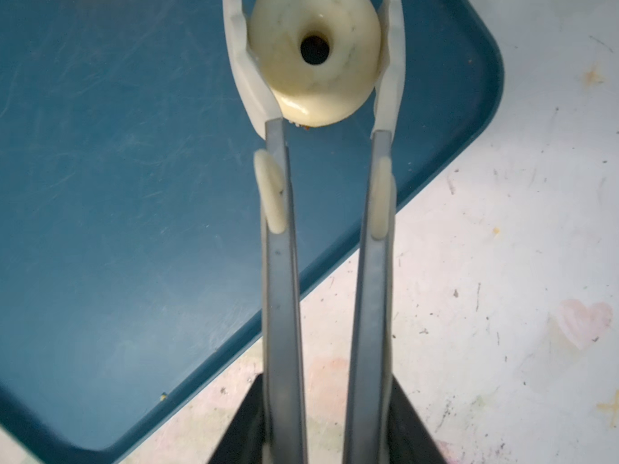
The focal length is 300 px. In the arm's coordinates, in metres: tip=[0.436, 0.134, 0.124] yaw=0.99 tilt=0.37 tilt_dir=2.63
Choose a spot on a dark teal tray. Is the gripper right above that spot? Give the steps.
Dark teal tray: pixel (71, 260)
Where the gripper would land: (317, 389)
Error right in the picture: about -0.161 m
Error up in the picture: about 0.013 m
Picture right, in the arm's axes = (cos(yaw), sin(yaw)) = (cos(0.99), sin(0.99)) = (0.549, 0.836)
Picture up, in the arm's axes = (-sin(yaw), cos(yaw)) = (-0.836, 0.549)
Move = error right * picture right + error up * picture up = -0.161 * (0.549, 0.836) + 0.013 * (-0.836, 0.549) = (-0.099, -0.127) m
New position = tip + move = (0.436, 0.134) + (-0.099, -0.127) = (0.337, 0.007) m
Distance to move = sqrt((-0.099)^2 + (-0.127)^2) = 0.161 m
Lined up (within 0.02 m)? 0.161 >= 0.02, so no
